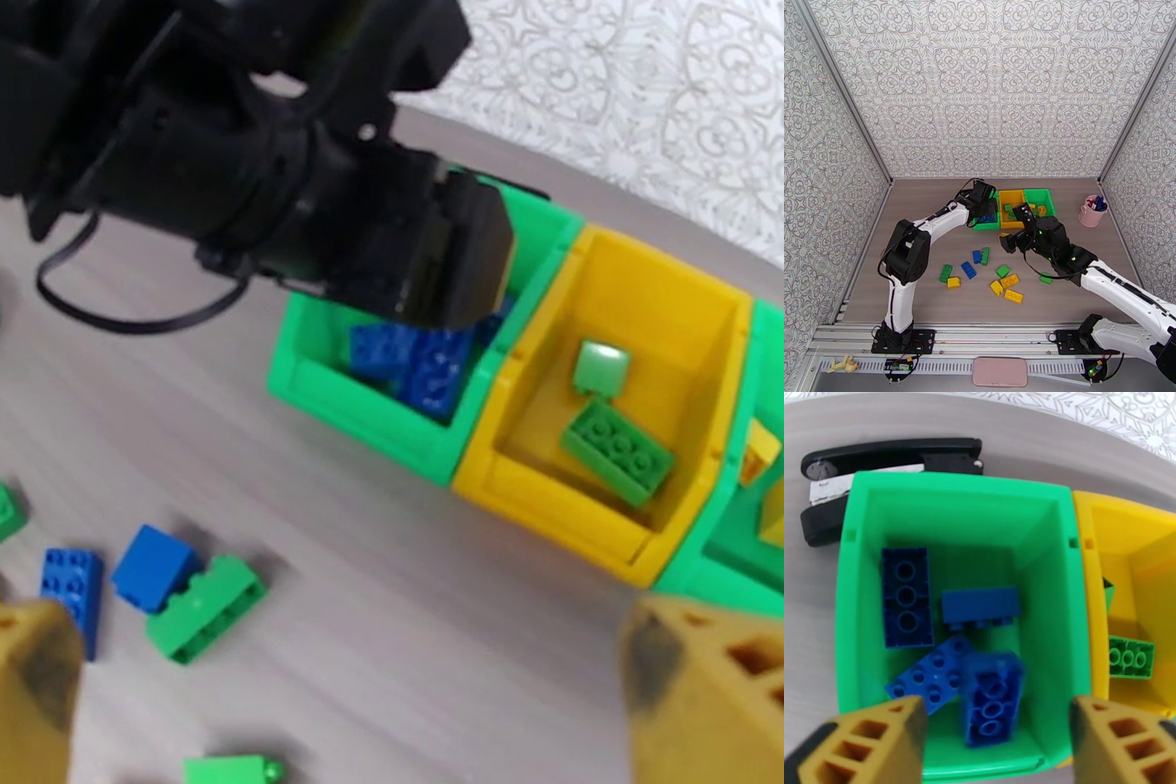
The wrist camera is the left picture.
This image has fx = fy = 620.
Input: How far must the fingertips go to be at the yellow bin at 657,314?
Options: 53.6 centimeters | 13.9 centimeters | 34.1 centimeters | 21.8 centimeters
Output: 34.1 centimeters
